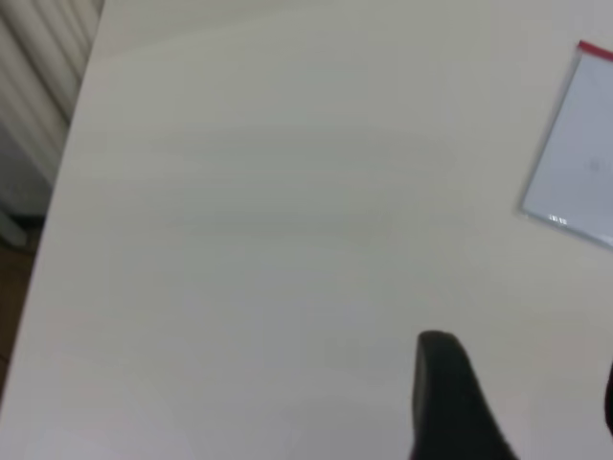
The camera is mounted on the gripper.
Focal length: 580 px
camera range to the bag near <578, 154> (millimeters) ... 600
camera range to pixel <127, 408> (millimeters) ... 520
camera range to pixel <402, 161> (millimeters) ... 607
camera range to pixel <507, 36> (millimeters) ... 663
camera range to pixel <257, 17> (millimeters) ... 691
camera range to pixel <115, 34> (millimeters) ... 691
